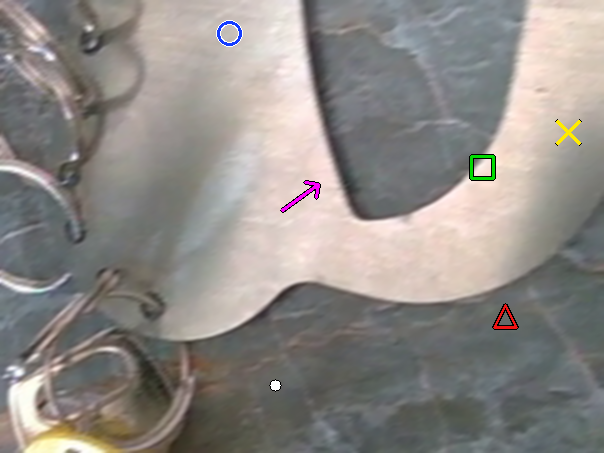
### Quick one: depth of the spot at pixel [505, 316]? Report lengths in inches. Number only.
4.2

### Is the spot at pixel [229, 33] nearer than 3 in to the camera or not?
No

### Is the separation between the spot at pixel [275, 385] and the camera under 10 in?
Yes

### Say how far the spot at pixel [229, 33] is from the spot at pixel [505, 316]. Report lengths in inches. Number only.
2.1

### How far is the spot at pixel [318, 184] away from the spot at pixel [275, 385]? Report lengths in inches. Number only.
1.1

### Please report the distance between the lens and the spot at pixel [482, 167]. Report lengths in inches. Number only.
4.3

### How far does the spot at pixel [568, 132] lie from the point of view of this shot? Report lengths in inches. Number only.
4.1

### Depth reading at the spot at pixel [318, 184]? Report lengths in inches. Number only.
4.5

